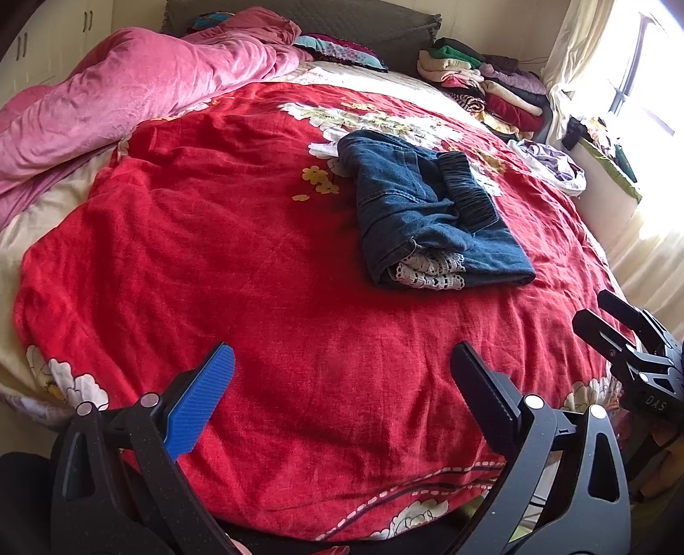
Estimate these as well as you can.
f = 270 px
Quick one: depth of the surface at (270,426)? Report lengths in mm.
about 135mm
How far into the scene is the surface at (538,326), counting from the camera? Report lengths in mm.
about 209mm
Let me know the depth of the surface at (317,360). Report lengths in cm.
about 16.0cm
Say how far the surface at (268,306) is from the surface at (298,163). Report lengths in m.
about 0.180m
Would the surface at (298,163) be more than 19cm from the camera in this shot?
yes
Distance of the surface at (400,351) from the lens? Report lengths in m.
about 0.175m
